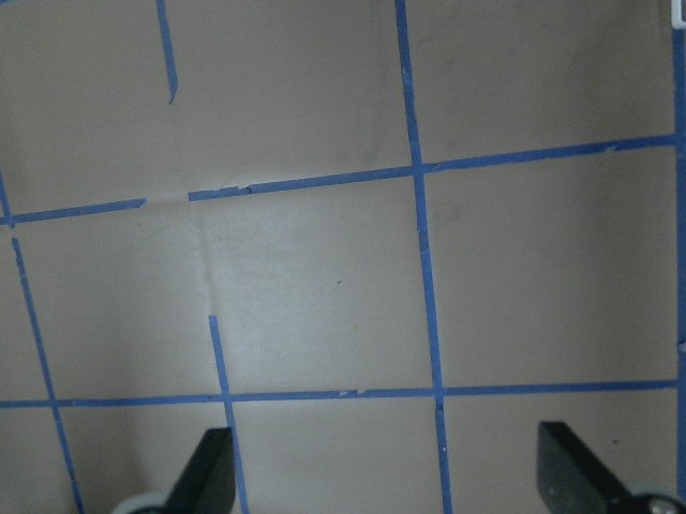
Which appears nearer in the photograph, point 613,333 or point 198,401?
point 613,333

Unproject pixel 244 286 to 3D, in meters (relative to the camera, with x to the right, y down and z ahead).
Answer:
(-0.112, 0.033, 0.555)

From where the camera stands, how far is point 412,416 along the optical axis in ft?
1.80

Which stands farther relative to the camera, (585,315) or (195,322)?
(195,322)

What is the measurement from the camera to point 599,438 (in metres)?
0.51

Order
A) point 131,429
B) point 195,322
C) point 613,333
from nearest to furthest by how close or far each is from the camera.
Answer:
point 613,333, point 195,322, point 131,429

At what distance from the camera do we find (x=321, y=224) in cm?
52.5

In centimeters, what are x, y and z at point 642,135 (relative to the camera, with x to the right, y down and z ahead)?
(27.1, -11.1, 45.3)

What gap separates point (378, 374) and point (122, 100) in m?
0.41

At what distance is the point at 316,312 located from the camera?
1.789 feet

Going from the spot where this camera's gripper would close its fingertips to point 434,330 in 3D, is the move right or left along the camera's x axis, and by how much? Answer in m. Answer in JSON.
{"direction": "right", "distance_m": 0.082}

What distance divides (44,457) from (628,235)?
0.75 metres

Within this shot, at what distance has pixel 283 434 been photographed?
1.912 ft

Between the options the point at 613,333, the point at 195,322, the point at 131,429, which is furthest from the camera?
the point at 131,429

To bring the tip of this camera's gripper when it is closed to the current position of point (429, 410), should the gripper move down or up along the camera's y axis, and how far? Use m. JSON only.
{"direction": "down", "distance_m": 0.110}

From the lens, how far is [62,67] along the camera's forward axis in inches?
21.42

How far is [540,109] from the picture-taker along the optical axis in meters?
0.47

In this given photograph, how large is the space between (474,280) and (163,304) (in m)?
0.35

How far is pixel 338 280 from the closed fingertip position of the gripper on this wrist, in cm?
37.5

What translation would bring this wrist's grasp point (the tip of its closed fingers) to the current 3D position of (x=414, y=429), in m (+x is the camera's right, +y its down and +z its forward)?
(0.065, 0.134, 0.391)

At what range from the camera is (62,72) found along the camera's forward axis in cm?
54.5

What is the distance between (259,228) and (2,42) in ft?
1.17

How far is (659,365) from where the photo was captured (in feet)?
1.61

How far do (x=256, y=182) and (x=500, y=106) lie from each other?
10.04 inches

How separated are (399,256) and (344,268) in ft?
0.20

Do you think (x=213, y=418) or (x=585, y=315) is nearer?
(x=585, y=315)

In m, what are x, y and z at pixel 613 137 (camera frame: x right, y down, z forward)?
(0.247, -0.110, 0.458)
